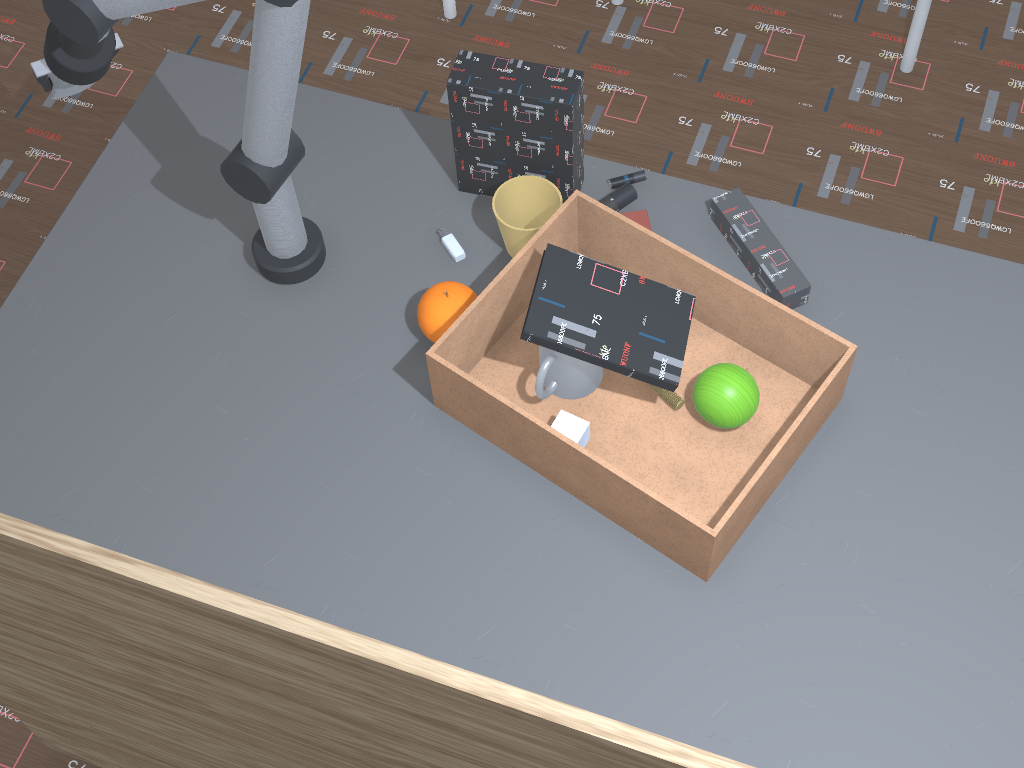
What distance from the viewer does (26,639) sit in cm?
177.6

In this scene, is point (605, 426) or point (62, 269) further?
point (62, 269)

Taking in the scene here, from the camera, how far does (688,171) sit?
2977 mm

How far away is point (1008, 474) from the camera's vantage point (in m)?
1.69

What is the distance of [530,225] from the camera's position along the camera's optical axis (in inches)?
75.07

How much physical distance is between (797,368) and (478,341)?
15.44 inches

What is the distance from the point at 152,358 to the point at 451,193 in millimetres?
455

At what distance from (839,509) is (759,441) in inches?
4.92

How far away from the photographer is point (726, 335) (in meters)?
1.80

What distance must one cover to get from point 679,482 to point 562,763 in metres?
0.42

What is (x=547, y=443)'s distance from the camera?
1634mm

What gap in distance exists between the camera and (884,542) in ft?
5.42

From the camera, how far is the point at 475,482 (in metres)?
1.71

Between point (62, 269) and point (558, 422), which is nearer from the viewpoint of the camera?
point (558, 422)

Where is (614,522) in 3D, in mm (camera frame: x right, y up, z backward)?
(120, -162, -1678)

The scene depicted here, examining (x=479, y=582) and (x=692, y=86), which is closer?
(x=479, y=582)

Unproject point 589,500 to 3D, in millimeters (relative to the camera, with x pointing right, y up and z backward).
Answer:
(91, -137, -1677)

